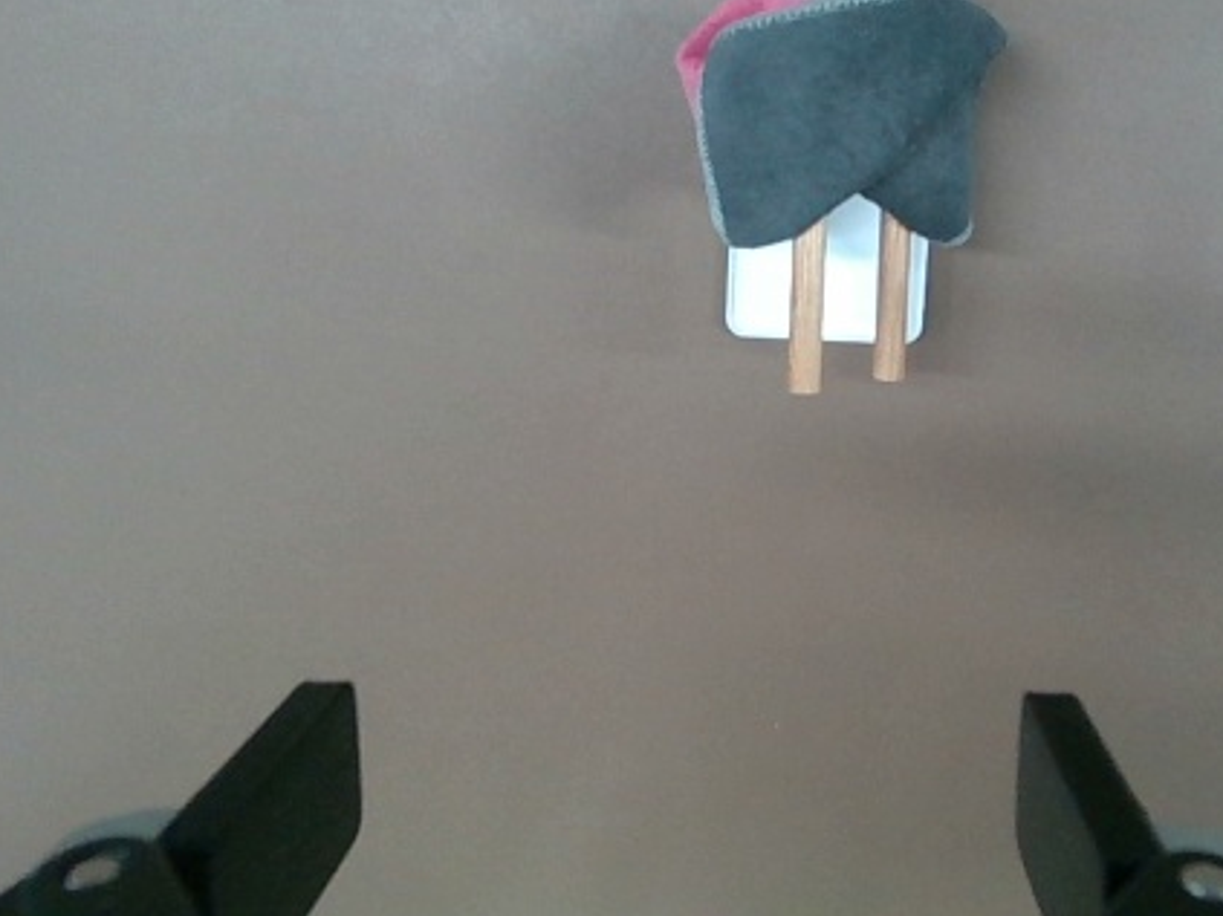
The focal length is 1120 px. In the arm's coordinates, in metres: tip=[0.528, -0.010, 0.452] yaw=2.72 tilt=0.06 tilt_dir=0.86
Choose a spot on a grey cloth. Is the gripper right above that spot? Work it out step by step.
Grey cloth: at (842, 93)
Spot straight below the gripper: (759, 325)
Gap right in the image ≈ 0.038 m
Gap up in the image ≈ 0.113 m
Image right, in the arm's axes = (cos(yaw), sin(yaw)) = (cos(2.72), sin(2.72)) = (-0.912, 0.409)
Image up, in the arm's axes = (-sin(yaw), cos(yaw)) = (-0.409, -0.912)
Move = gap right × image right + gap up × image up = 0.038 × (-0.912, 0.409) + 0.113 × (-0.409, -0.912) = (-0.081, -0.088) m
Target = tip + move = (0.528, -0.010) + (-0.081, -0.088) = (0.447, -0.098) m
Length of the move = √((-0.081)² + (-0.088)²) = 0.120 m
Lined up (within 0.02 m)? 0.120 ≥ 0.02, so no
